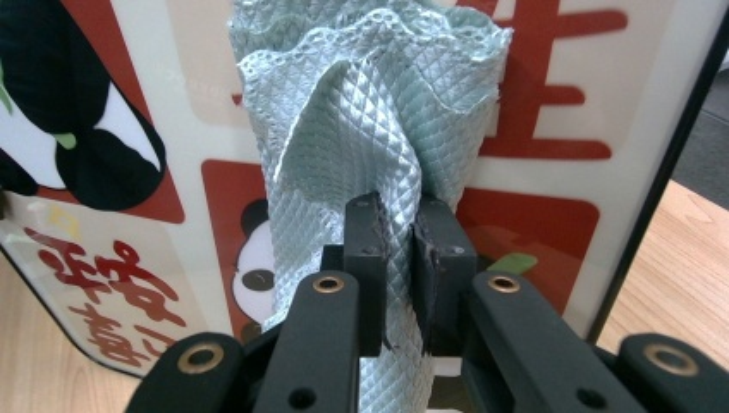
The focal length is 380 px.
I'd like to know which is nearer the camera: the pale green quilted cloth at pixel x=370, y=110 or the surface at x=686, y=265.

pale green quilted cloth at pixel x=370, y=110

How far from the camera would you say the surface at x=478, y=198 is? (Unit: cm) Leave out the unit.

8.9

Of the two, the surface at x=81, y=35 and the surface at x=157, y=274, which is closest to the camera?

surface at x=81, y=35

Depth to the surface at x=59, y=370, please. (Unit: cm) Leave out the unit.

27.8

